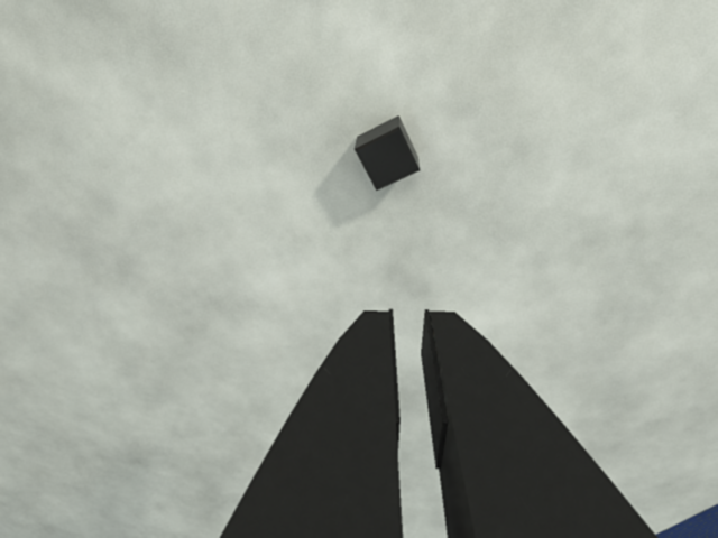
pixel (x=673, y=397) or the block at pixel (x=387, y=154) in front:
The block at pixel (x=387, y=154)
pixel (x=588, y=155) depth from viewpoint:
250mm
range to pixel (x=246, y=55):
234mm
pixel (x=699, y=113) z-depth:
235mm
direct distance the block at pixel (x=387, y=154)–pixel (x=246, y=55):
89mm
